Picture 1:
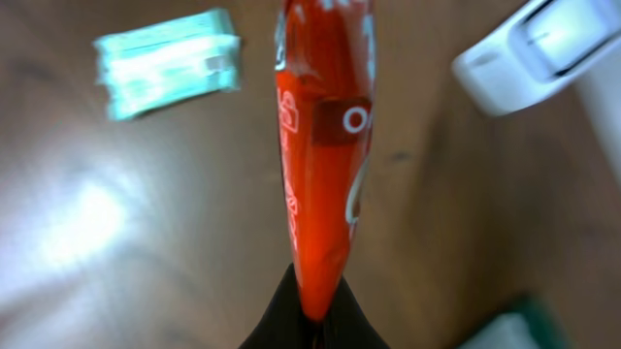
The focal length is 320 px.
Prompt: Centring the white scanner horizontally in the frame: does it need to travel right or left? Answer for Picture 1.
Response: left

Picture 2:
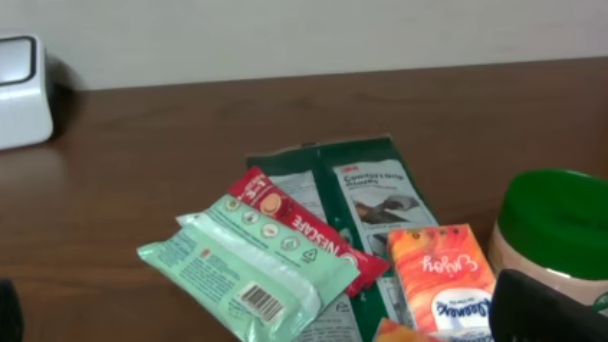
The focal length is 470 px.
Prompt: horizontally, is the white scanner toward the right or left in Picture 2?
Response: left

